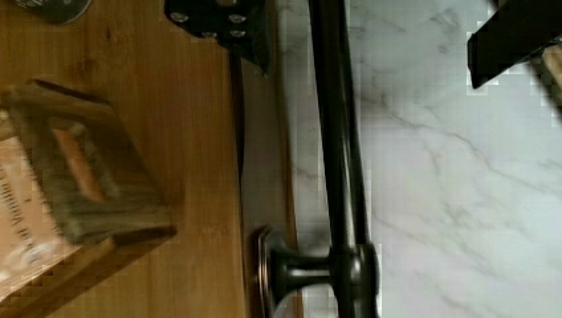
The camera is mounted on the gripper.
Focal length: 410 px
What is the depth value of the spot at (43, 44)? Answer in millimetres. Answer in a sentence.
Relative to the camera, the spot at (43, 44) sits at a depth of 223 millimetres.

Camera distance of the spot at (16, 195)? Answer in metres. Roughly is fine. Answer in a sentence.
In camera coordinates, the spot at (16, 195) has a depth of 0.17 metres.

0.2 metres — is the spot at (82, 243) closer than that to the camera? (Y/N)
Y

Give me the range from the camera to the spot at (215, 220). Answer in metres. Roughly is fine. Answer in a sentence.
The spot at (215, 220) has a depth from the camera of 0.19 metres.

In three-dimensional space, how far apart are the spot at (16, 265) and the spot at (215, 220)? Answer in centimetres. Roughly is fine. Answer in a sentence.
The estimated distance from the spot at (215, 220) to the spot at (16, 265) is 8 centimetres.

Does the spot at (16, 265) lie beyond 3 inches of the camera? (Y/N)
Y

